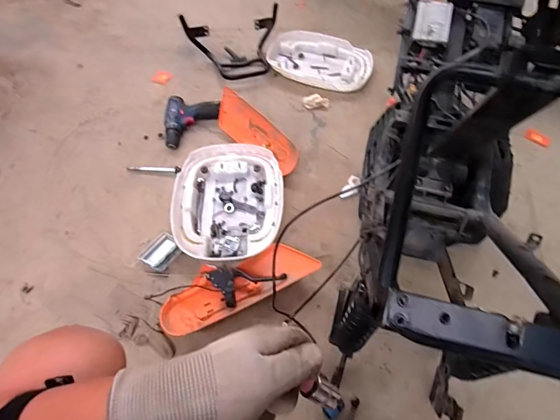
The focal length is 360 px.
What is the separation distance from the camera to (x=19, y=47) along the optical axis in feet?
4.492

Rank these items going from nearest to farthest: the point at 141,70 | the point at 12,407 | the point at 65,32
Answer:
the point at 12,407, the point at 141,70, the point at 65,32

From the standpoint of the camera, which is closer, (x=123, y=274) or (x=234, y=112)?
(x=123, y=274)

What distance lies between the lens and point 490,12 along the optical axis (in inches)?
29.22

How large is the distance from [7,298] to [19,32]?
114.2cm

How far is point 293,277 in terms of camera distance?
79.9 centimetres

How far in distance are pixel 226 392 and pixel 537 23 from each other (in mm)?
1464

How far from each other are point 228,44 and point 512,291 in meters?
1.273

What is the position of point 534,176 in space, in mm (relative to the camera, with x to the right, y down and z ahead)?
(800, -104, 1086)

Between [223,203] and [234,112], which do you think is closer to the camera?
[223,203]

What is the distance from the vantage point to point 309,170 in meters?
1.054

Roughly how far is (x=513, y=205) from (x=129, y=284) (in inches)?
42.36

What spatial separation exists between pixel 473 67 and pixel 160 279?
75.3cm

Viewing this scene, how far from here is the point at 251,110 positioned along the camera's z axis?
1.103 m

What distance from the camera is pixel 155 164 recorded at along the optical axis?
1.044 meters

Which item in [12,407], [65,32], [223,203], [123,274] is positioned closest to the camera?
[12,407]

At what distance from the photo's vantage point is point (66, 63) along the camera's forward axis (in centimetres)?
133.8

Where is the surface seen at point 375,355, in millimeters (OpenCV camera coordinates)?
(195, 298, 723)

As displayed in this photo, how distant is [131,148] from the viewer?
1.092 meters

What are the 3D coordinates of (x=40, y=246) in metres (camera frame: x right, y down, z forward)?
(-0.562, 0.087, 0.876)

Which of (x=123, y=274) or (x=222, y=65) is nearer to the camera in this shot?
(x=123, y=274)

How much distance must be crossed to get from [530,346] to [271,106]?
1.060 metres

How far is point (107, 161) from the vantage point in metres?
1.053
